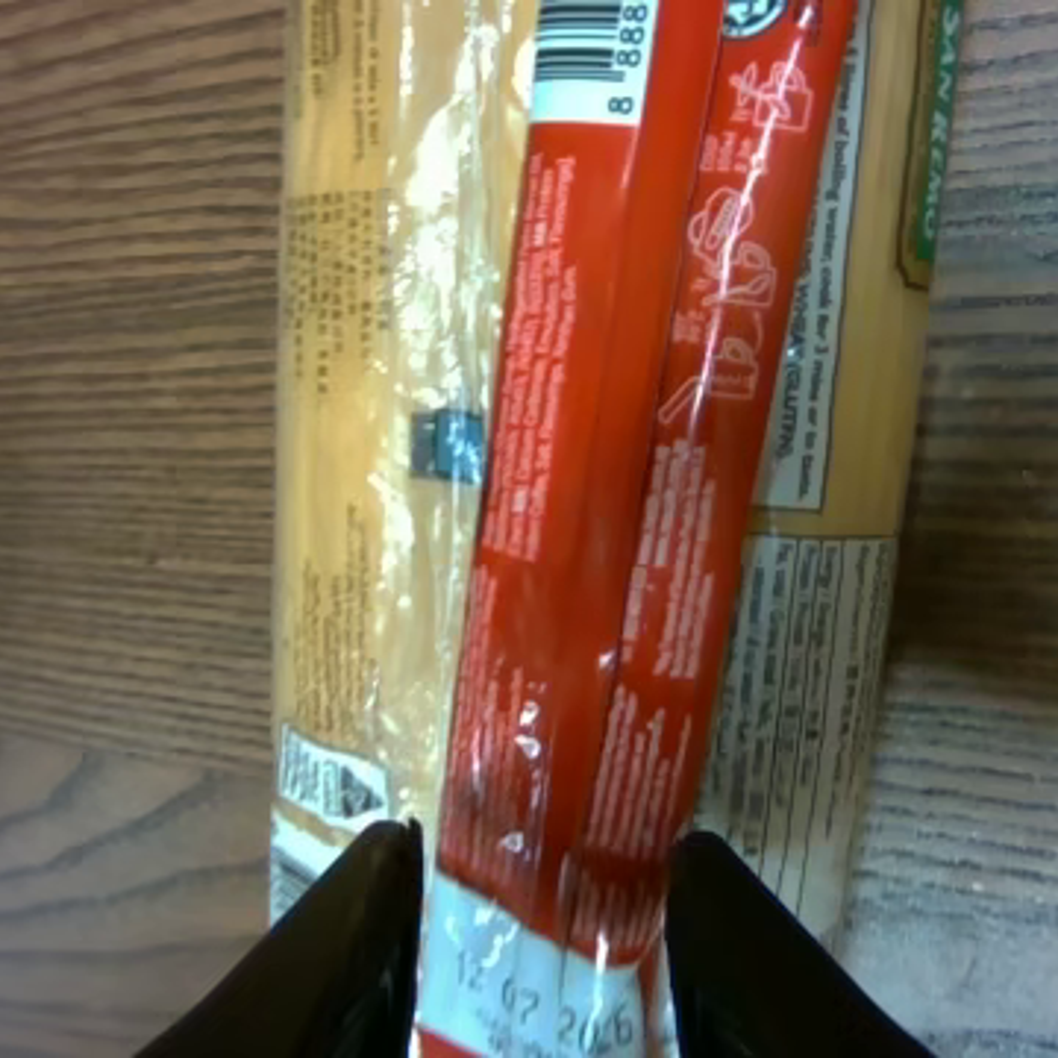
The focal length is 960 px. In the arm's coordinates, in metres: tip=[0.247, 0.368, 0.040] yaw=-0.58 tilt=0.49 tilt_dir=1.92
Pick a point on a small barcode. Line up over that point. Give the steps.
Small barcode: at (589, 74)
Spot straight below the gripper: (565, 849)
Offset right in the image ≈ 0.001 m
Offset up in the image ≈ 0.077 m
Image right, in the arm's axes = (cos(yaw), sin(yaw)) = (cos(-0.58), sin(-0.58)) = (0.836, -0.548)
Image up, in the arm's axes = (-sin(yaw), cos(yaw)) = (0.548, 0.836)
Move = offset right · image right + offset up · image up = 0.001 · (0.836, -0.548) + 0.077 · (0.548, 0.836) = (0.043, 0.064) m
Target = tip + move = (0.247, 0.368) + (0.043, 0.064) = (0.290, 0.432) m
Length of the move = √(0.043² + 0.064²) = 0.077 m
Lined up before moving (within 0.02 m)? 0.077 ≥ 0.02, so no
